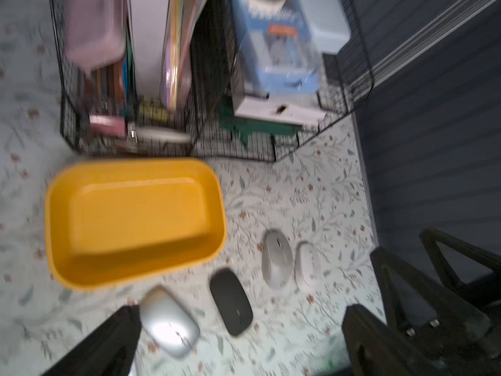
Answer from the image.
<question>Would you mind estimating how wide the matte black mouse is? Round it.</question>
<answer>Around 6 centimetres.</answer>
